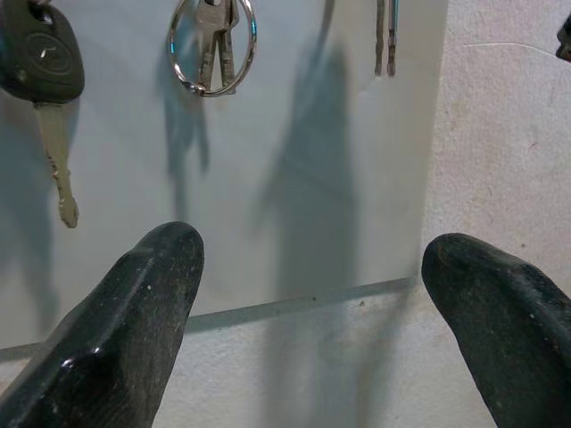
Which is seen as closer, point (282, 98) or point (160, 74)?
point (160, 74)

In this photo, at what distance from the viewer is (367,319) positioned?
0.808 ft

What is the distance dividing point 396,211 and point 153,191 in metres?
0.141

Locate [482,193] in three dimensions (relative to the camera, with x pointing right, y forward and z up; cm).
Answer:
(13.3, 25.1, 1.2)

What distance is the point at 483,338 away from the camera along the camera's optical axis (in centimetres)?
7.7

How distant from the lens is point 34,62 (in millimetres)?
123

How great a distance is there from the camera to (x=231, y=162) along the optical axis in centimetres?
17.9

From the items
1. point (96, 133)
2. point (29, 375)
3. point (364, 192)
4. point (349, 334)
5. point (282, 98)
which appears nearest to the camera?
point (29, 375)

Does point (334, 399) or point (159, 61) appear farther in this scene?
point (334, 399)

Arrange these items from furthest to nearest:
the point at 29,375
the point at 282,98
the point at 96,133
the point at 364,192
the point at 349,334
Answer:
the point at 349,334 > the point at 364,192 > the point at 282,98 > the point at 96,133 > the point at 29,375

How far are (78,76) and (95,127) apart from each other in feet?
0.073

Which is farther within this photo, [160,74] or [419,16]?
[419,16]

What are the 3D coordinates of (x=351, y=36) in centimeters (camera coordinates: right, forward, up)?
(3.1, 18.2, 8.6)

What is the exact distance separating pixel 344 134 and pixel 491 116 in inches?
4.27

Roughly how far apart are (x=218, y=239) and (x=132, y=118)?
2.75 inches

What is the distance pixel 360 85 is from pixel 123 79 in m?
0.114

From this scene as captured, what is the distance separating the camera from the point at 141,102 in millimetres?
156

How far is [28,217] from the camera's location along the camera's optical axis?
0.505 feet

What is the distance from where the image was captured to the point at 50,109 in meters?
0.136

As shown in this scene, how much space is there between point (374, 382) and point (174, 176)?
0.207 meters

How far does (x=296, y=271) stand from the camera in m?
0.212

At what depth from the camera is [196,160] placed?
173 millimetres

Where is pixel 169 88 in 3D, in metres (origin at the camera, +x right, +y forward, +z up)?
(-0.051, 0.159, 0.053)
